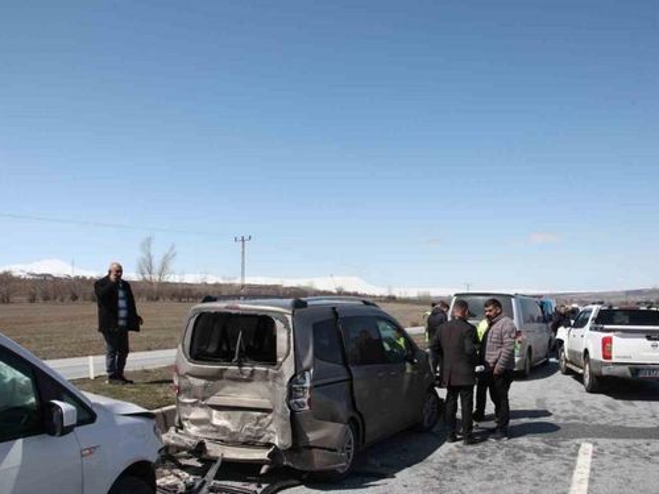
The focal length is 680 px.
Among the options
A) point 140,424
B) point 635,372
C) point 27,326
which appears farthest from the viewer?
point 27,326

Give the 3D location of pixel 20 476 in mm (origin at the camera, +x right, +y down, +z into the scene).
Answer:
(-1593, 1183, 3556)

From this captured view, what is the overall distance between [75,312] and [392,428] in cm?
4813

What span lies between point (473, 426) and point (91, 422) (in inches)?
261

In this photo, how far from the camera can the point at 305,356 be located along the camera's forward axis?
6566mm

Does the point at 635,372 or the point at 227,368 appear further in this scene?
the point at 635,372

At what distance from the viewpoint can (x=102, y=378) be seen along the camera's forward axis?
40.2ft

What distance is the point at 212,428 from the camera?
6.77 m

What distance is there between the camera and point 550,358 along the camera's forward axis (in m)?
22.2

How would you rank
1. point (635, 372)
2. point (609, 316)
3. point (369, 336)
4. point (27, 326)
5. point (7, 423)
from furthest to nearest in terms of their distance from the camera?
1. point (27, 326)
2. point (609, 316)
3. point (635, 372)
4. point (369, 336)
5. point (7, 423)

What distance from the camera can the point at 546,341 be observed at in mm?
18491

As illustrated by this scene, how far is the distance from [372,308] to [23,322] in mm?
33618

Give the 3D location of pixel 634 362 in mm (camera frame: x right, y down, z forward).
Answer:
(5520, 2100, 12210)

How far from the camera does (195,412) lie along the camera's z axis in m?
6.89

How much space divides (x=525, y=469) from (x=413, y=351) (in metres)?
2.16

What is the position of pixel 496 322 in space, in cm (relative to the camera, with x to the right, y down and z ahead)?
(225, 101, 914)

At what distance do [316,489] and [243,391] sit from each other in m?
1.17

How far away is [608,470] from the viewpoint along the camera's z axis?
7140mm

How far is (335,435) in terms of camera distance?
21.6ft

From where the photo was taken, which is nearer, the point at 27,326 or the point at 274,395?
the point at 274,395

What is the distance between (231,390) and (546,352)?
1387 centimetres

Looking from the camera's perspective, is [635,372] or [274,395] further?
[635,372]

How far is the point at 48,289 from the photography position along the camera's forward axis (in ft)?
264
